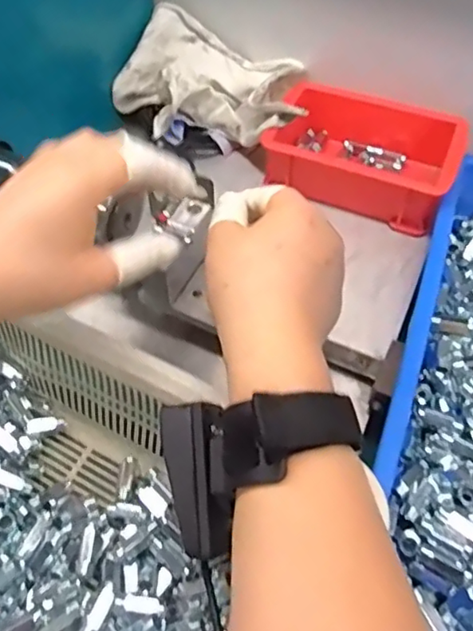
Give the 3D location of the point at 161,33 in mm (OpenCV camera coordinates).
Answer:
(-69, -259, 510)

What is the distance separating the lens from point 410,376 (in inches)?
14.24

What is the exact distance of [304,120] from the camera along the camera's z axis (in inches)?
20.13

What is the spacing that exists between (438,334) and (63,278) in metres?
0.26

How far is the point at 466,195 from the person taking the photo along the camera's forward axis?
49.0cm

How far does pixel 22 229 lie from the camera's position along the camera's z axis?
25.8cm

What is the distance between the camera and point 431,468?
359 millimetres

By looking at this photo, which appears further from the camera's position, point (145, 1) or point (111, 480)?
point (145, 1)

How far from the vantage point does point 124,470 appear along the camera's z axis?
1.238 ft

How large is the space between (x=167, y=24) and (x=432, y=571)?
47.2cm

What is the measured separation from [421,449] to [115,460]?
192 mm

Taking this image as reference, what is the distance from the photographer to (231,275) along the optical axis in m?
0.28

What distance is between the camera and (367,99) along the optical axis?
0.49 m

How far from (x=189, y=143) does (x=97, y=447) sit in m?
0.28

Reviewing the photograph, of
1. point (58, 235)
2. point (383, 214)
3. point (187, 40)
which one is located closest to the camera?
point (58, 235)

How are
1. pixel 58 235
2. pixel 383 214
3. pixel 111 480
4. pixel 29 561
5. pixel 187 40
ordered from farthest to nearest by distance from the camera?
pixel 187 40 > pixel 383 214 > pixel 111 480 > pixel 29 561 > pixel 58 235

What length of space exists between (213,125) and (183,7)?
11.3 centimetres

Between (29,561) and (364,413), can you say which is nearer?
(29,561)

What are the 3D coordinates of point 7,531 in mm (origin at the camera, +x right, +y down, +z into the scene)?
(-135, 125, 347)

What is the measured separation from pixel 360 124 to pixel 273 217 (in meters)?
0.26

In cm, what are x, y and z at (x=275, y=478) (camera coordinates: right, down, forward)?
(1.5, 6.3, 23.8)

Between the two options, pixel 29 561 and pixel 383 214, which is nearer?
pixel 29 561

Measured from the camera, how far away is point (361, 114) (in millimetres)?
501
